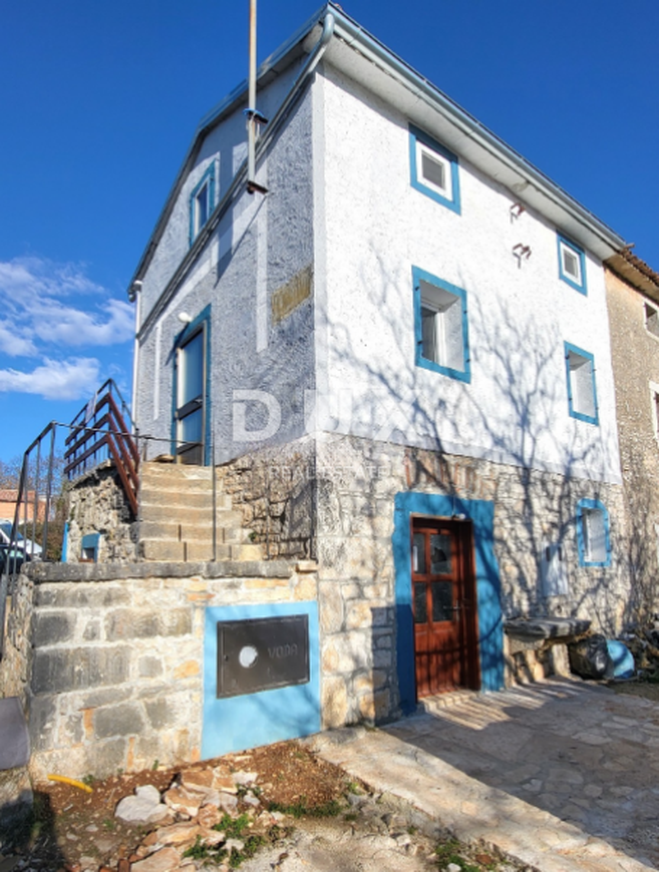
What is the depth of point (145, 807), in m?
3.414
